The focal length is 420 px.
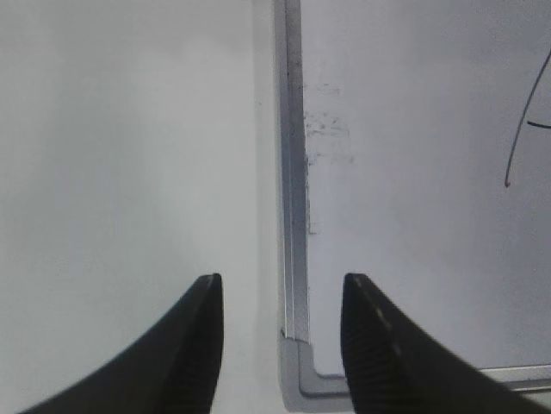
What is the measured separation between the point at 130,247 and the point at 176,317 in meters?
0.198

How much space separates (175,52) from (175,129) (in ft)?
0.170

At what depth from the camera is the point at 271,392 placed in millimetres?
282

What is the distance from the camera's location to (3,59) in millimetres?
272

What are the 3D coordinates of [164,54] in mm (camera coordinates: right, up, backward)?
(-73, 91, -283)

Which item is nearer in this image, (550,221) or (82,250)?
(82,250)

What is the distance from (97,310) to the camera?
27.3 cm

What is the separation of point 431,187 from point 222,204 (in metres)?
0.143

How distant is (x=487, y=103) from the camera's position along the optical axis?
0.296 meters

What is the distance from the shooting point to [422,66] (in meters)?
0.292

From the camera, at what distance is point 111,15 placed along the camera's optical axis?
280mm

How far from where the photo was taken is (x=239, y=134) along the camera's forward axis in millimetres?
286

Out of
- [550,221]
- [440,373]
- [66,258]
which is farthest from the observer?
[550,221]

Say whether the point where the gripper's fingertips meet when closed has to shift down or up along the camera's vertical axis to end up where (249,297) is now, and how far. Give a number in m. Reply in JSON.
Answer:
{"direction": "down", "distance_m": 0.038}

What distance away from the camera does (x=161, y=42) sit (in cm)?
28.3

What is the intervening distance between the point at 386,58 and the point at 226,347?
22.1 centimetres

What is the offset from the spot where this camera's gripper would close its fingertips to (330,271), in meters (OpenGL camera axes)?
(0.034, -0.021, -0.162)

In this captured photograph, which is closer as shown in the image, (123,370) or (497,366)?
(123,370)

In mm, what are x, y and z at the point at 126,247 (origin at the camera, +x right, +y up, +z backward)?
(-97, -35, -276)

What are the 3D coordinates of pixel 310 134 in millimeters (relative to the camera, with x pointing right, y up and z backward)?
(23, 39, -284)

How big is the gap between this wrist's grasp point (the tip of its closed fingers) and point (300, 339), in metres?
0.171

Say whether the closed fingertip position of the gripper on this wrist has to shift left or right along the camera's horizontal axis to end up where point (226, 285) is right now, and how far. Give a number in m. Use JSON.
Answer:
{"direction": "left", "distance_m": 0.035}

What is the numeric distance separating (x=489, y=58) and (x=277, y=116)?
153mm

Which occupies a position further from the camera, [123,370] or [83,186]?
[83,186]

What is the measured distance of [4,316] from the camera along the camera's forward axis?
0.267 meters

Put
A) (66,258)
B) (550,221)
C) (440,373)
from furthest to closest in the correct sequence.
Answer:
(550,221)
(66,258)
(440,373)

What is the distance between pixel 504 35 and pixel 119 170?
0.279 metres
